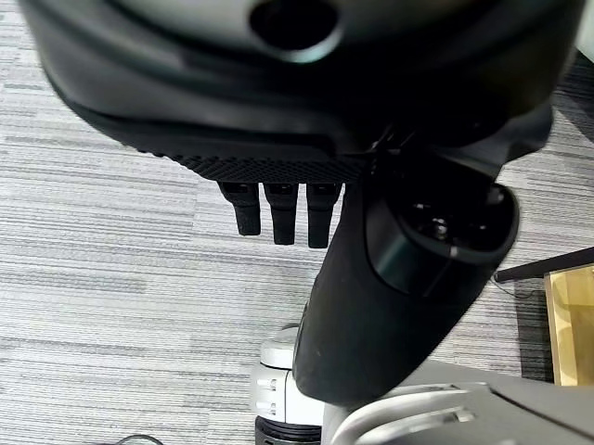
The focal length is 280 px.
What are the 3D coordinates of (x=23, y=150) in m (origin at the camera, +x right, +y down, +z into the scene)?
(-0.515, -0.150, 0.497)

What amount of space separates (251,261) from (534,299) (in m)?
0.55

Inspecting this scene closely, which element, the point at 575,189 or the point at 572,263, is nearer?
the point at 572,263

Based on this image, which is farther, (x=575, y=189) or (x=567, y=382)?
(x=575, y=189)

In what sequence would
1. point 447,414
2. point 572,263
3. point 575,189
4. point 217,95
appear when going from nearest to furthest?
point 217,95 < point 447,414 < point 572,263 < point 575,189

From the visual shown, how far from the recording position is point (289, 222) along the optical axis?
15.7 centimetres

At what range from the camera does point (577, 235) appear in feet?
1.89

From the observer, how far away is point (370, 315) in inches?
2.50

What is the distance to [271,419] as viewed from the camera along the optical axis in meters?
0.22

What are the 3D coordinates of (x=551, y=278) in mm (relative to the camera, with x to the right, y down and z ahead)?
(406, 75, 473)

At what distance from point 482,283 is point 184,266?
1.671ft

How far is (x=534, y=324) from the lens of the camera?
0.54m

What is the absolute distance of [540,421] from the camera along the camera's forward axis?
0.272 ft

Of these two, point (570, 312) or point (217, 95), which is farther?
point (570, 312)

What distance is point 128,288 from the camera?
0.48 meters

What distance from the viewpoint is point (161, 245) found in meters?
0.49

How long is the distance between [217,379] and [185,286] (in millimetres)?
165

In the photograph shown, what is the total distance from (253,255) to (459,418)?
44.3 cm

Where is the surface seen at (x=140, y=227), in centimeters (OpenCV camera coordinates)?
(-30.0, -1.1, 49.7)

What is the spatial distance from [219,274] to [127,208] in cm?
20.3

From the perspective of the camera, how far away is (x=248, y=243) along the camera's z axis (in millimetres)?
509

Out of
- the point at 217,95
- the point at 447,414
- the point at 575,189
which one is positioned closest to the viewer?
the point at 217,95

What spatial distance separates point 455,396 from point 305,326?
6.2 cm
